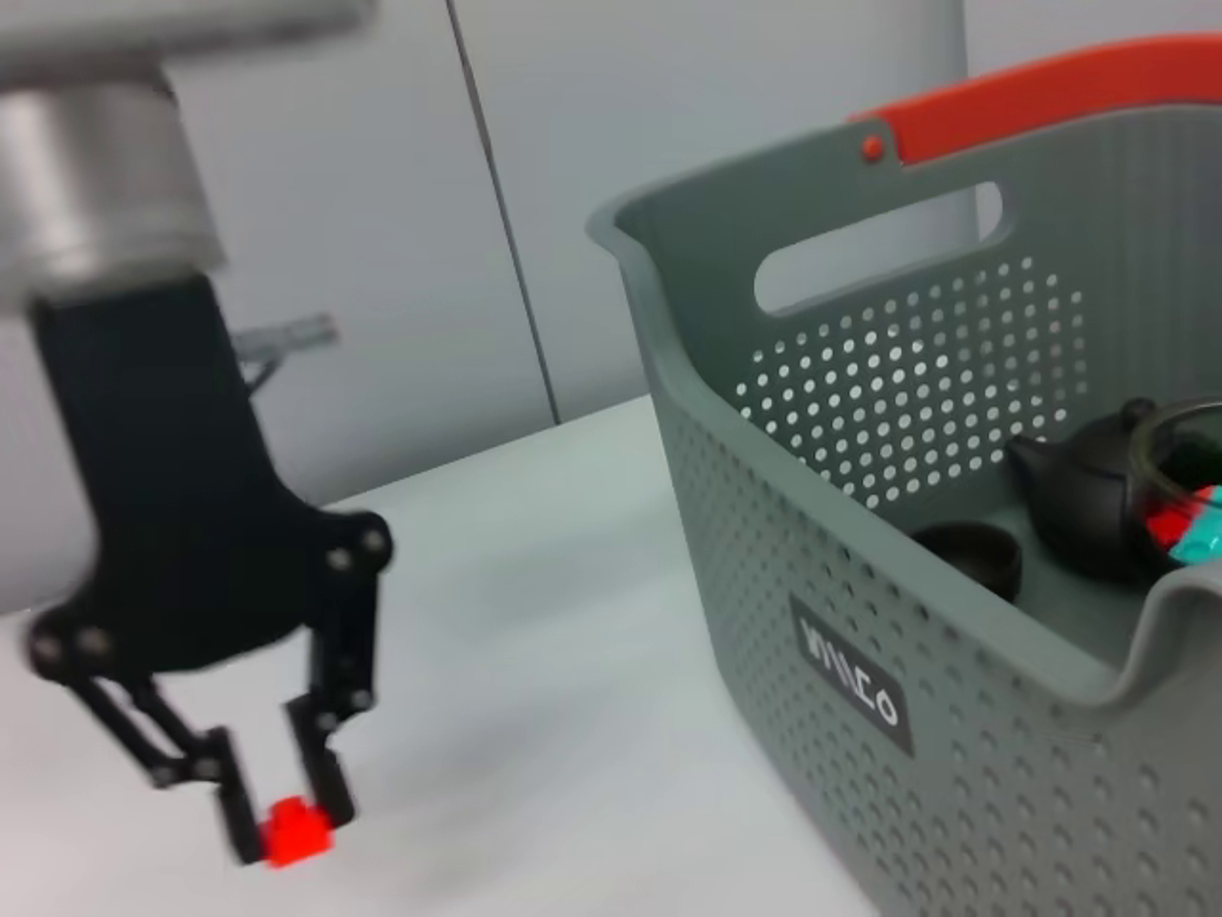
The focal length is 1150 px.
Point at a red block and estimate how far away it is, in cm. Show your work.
Location: (298, 831)
Edges: (262, 840), (327, 819)
Size in the image = sqrt((327 - 262)^2 + (840 - 819)^2) = 68 px
True size ≈ 2.0 cm
Distance from the camera = focal length * true size / size in the image = 1150 * 2.0 / 68 = 33.8 cm
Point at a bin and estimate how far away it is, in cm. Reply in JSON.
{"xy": [915, 631], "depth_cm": 25.0}
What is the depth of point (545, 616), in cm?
52.9
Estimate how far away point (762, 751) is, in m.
0.42
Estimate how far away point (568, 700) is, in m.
0.47
